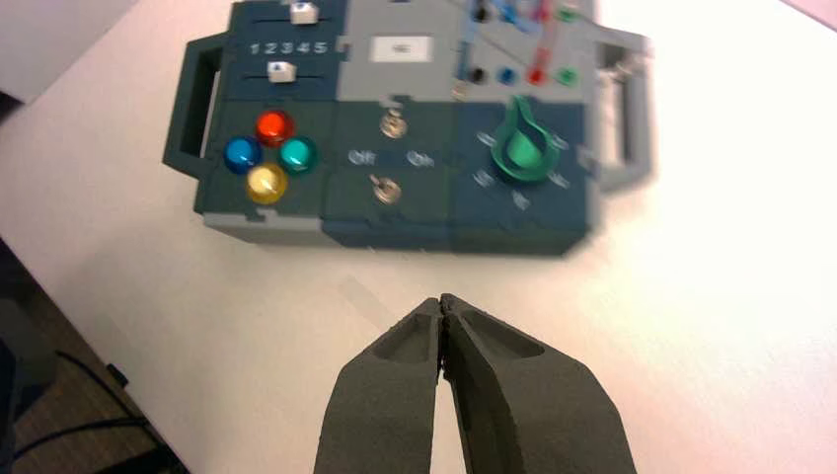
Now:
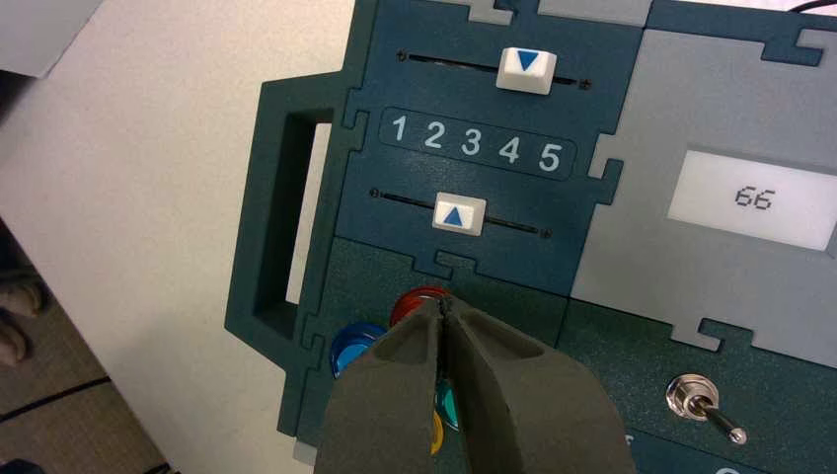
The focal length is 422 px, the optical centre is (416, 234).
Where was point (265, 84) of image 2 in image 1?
[188, 43]
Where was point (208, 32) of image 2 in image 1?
[152, 62]
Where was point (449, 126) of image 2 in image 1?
[276, 44]
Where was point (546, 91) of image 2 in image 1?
[313, 21]
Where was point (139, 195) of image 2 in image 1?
[96, 162]
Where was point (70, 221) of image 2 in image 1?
[36, 192]
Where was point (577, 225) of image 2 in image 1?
[335, 71]
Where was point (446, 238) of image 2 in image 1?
[280, 89]
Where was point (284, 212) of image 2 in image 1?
[198, 103]
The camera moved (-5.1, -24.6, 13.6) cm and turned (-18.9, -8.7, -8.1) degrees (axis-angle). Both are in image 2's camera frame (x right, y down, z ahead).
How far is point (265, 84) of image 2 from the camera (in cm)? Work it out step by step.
Same point in image 1: (188, 43)
Lens distortion: small
With the camera's turn undone = (188, 43) rotated by (18.9, 8.7, 8.1) degrees = (264, -173)
Disparity in y = -173 − 84 = -257 px
Pixels from centre = -173 − 234 = -407 px
Depth = (focal length × move down − pixels from centre × move ahead) ÷ disparity = (422 × (-24.6) − (-407) × 13.6) ÷ (-257) = (-10381.2 − (-5535.2)) ÷ (-257) = -4846 ÷ (-257) = 18.9 cm
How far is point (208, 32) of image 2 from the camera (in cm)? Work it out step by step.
Same point in image 1: (152, 62)
Lens distortion: small
With the camera's turn undone = (152, 62) rotated by (18.9, 8.7, 8.1) degrees = (226, -148)
Disparity in y = -148 − 32 = -180 px
Pixels from centre = -148 − 234 = -382 px
Depth = (focal length × move down − pixels from centre × move ahead) ÷ disparity = (422 × (-24.6) − (-382) × 13.6) ÷ (-180) = (-10381.2 − (-5195.2)) ÷ (-180) = -5186 ÷ (-180) = 28.8 cm
